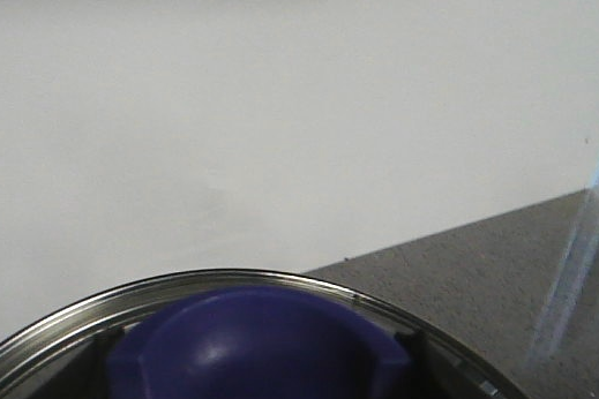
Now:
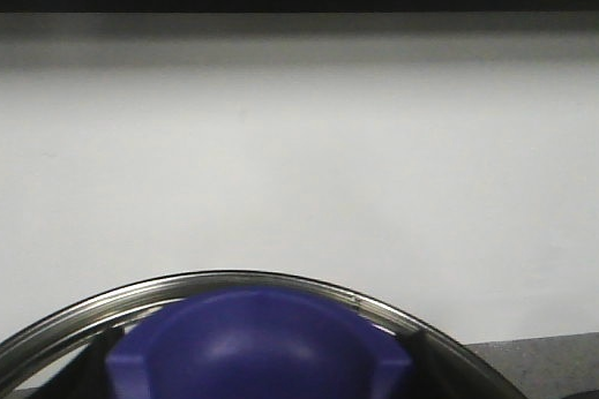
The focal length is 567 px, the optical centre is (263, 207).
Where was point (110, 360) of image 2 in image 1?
on the gripper
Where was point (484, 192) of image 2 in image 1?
[105, 122]
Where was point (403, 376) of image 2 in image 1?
on the gripper
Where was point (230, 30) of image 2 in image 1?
out of view
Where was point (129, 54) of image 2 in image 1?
out of view
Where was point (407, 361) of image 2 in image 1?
on the gripper
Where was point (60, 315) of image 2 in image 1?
moved
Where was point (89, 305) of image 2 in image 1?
moved
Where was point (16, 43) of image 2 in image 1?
out of view
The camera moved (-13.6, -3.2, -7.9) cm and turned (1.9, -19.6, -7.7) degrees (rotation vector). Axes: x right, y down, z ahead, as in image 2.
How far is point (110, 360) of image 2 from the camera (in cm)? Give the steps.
In image 1: it moves with the camera, so can't triangulate
Depth by eye ≈ 9.8 cm
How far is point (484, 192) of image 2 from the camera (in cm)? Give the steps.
In image 1: (105, 122)
Lens distortion: small
Corrected for the turn = (105, 122) rotated by (-1.9, 19.6, 7.7) degrees = (314, 137)
Disparity in x = 314 - 484 = -170 px
Pixels from centre = 314 - 263 = 51 px
Depth = (focal length * move right - pixels from centre * move ahead) / disparity = (567 * (-13.6) - 51 * (-7.9)) / (-170) = (-7711.2 - (-402.9)) / (-170) = -7308.3 / (-170) = 43.0 cm
